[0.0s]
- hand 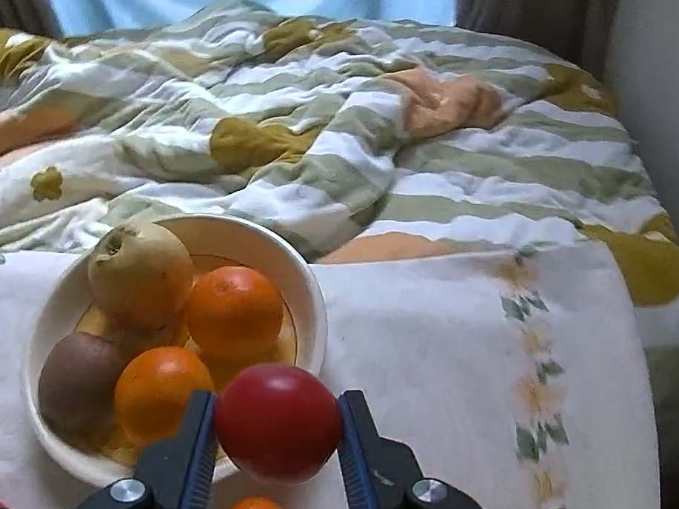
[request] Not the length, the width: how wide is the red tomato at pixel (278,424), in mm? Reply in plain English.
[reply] The width of the red tomato at pixel (278,424) is 29 mm.
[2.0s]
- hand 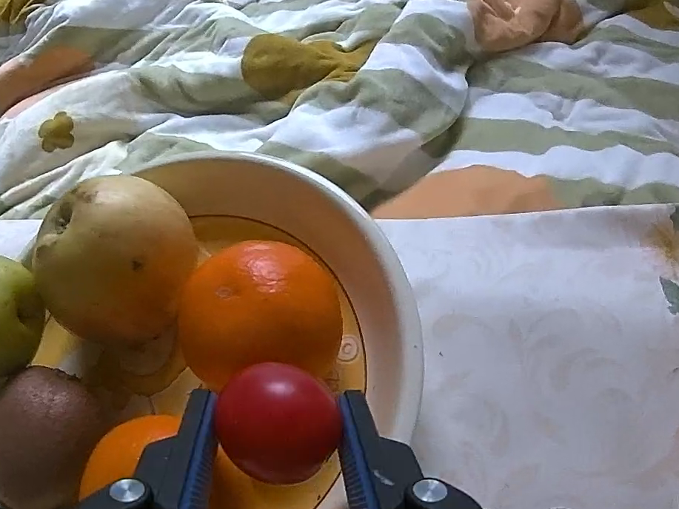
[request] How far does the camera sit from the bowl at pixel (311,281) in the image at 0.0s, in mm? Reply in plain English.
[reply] The camera is separated from the bowl at pixel (311,281) in the image at 0.0s by 279 mm.
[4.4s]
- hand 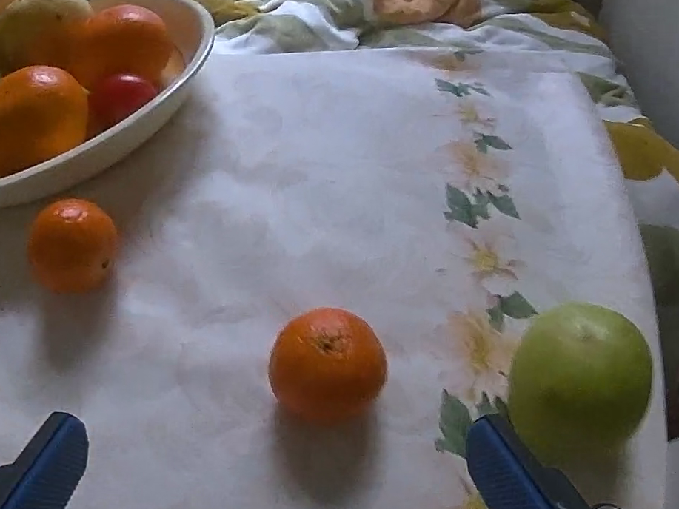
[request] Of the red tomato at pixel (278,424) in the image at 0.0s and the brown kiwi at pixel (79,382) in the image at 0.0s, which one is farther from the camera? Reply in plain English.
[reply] Looking at the brown kiwi at pixel (79,382) in the image at 0.0s and the red tomato at pixel (278,424) in the image at 0.0s, the one further back is the brown kiwi.
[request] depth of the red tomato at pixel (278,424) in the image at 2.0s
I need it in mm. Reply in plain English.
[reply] The image puts the red tomato at pixel (278,424) in the image at 2.0s at a depth of 99 mm.
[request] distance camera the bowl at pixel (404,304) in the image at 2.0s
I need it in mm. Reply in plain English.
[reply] The range from the camera to the bowl at pixel (404,304) in the image at 2.0s is 147 mm.
